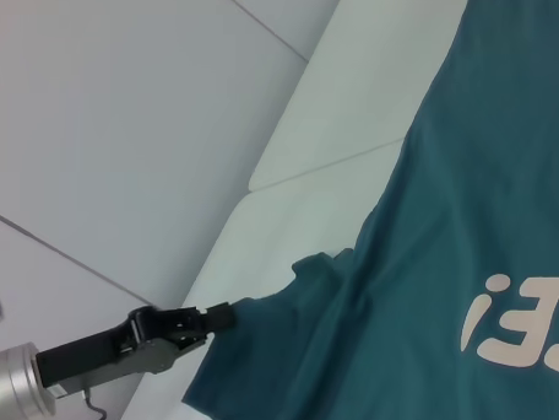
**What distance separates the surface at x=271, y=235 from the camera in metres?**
roughly 0.76 meters

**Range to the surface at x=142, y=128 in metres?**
roughly 0.90 meters

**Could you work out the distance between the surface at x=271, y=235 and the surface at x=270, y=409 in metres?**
roughly 0.25 meters

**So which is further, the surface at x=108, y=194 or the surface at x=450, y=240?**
the surface at x=108, y=194

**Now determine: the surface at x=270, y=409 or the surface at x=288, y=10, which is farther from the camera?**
the surface at x=288, y=10

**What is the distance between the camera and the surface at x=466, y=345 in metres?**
roughly 0.41 meters

